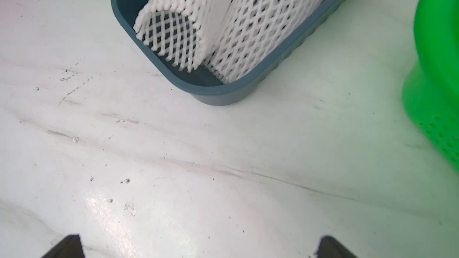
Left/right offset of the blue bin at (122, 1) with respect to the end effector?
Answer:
Left 7.3 centimetres
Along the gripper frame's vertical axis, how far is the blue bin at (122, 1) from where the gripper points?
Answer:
Up 7.6 centimetres
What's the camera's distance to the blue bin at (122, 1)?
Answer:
22.4 centimetres
